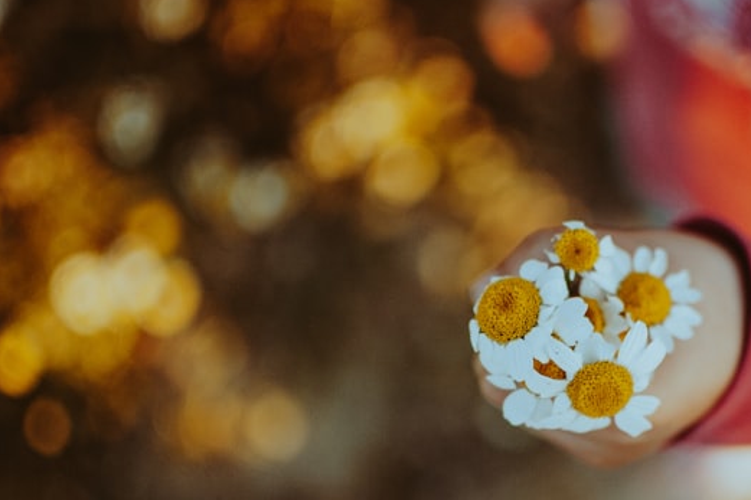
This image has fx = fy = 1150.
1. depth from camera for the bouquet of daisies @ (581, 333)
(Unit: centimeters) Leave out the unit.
30.6
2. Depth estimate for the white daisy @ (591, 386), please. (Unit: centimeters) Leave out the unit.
30.6
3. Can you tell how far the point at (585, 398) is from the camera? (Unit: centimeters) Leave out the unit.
30.6
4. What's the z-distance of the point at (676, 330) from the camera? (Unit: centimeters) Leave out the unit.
32.0
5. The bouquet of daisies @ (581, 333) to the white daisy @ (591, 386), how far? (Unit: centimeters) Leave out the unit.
1.4
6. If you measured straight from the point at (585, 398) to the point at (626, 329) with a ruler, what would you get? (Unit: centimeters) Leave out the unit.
2.2
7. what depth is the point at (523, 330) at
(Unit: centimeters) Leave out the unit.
30.6
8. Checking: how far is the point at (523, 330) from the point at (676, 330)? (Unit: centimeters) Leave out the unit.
4.6
